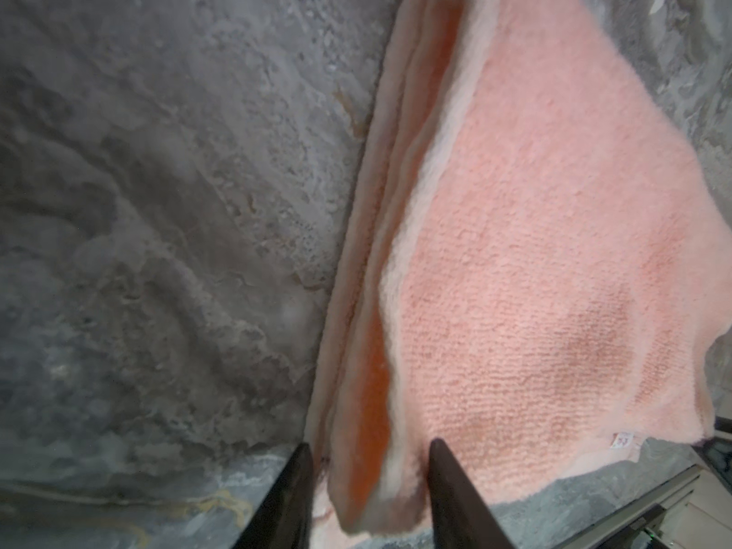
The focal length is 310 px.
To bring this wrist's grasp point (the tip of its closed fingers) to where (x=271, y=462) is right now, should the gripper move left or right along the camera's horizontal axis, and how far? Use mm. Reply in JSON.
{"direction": "left", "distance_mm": 32}

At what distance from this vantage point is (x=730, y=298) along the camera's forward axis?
0.23m

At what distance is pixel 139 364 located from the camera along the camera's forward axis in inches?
3.03

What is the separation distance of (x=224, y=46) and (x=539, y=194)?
0.10 metres

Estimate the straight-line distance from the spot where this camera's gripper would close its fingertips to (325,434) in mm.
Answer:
18

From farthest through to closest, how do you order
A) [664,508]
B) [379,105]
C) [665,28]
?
[664,508]
[665,28]
[379,105]

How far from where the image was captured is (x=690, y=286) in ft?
0.60

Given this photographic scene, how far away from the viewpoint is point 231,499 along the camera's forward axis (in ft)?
0.32

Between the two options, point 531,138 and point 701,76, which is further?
point 701,76

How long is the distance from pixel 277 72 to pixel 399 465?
97mm

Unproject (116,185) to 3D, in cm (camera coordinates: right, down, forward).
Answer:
(-5.4, -1.8, 6.8)

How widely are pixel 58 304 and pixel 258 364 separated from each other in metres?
0.05

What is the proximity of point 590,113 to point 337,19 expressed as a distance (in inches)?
3.61

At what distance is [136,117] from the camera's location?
0.07 metres

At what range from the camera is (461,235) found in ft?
0.32

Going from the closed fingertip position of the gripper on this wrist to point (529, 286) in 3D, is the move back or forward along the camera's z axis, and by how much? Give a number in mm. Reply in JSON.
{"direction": "forward", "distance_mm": 21}

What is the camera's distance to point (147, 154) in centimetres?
6.9

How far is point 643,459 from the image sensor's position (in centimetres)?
33.0

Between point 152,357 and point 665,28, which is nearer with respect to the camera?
point 152,357

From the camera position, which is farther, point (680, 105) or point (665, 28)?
point (680, 105)

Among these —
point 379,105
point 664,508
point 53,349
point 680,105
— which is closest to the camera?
point 53,349

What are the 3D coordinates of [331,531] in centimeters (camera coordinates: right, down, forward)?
(-1.3, 9.1, 11.5)

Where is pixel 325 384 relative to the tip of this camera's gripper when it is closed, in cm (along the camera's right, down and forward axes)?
(-1.4, -1.9, 0.9)

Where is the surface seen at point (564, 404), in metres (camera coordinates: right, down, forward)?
(0.086, 0.052, 0.130)

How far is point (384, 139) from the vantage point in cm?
9.3

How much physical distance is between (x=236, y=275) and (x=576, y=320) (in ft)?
0.44

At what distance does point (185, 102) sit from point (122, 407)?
0.232 feet
